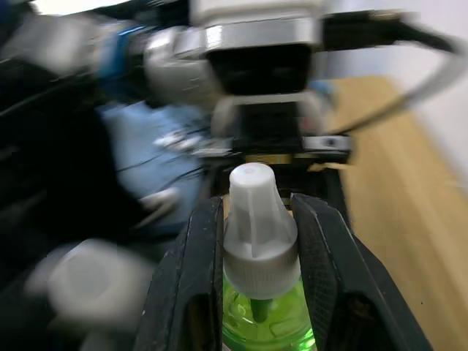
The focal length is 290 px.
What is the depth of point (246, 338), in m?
0.10
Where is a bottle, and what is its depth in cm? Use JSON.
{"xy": [265, 314], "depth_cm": 10.1}
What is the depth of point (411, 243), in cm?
28.2
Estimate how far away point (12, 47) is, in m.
0.22
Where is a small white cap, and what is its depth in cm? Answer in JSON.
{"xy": [262, 270], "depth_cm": 8.5}
